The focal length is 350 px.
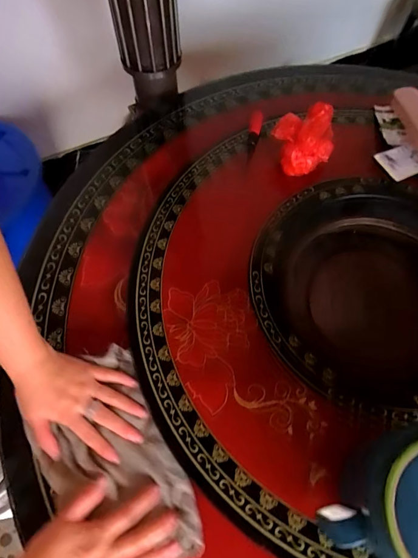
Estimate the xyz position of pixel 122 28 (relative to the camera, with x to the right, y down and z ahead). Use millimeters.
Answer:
(-163, -472, 667)

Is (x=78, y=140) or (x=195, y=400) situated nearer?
(x=195, y=400)

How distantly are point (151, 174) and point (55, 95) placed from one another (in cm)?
65.5

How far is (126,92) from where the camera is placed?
3.296 feet

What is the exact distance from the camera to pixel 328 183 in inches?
24.10

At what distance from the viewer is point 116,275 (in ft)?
1.99

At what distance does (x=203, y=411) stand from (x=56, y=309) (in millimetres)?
281

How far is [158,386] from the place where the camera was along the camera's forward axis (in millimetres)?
473

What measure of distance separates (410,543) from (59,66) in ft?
4.14

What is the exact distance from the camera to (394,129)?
0.65 meters

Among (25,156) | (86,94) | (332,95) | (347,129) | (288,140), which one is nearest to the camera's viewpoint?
(288,140)

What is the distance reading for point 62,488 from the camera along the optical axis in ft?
1.39

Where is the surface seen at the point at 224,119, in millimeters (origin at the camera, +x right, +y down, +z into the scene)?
(32, -331, 735)

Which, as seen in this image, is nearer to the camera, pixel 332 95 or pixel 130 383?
pixel 130 383

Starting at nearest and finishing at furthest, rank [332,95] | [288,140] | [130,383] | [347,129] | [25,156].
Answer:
[130,383]
[288,140]
[347,129]
[332,95]
[25,156]

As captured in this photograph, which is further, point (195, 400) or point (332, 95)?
point (332, 95)

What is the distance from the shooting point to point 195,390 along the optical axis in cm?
46.8

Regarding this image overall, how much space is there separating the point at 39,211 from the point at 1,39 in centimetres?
52.5

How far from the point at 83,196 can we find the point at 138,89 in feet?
1.00

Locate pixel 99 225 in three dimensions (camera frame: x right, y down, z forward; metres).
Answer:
(-0.195, -0.095, 0.632)

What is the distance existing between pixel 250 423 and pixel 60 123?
110.4 centimetres

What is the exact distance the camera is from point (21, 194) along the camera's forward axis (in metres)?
0.94

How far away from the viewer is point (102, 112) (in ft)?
3.53
